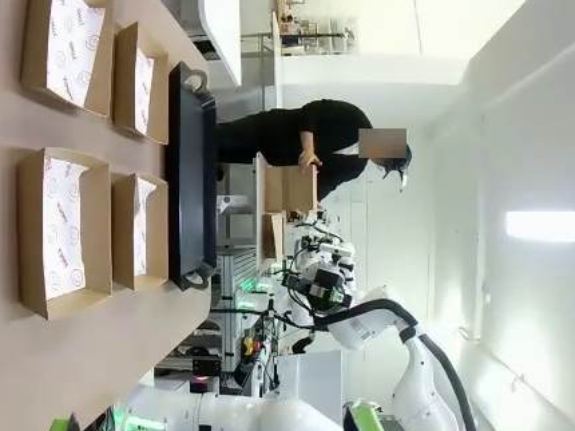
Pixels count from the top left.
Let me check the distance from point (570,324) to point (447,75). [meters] roughly 2.65m
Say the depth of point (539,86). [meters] roughly 3.09m
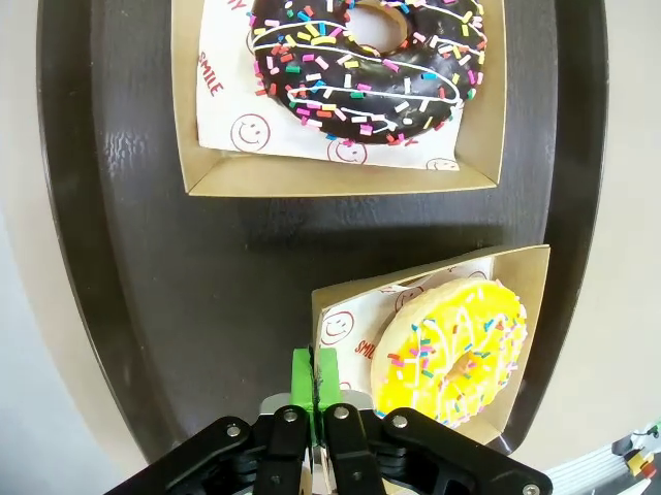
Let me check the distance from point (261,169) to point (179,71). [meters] roughly 0.06m
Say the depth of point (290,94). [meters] roughly 0.13m
